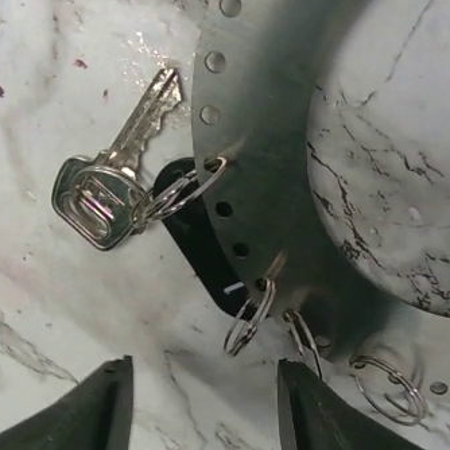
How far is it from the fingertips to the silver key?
Approximately 2.3 inches.
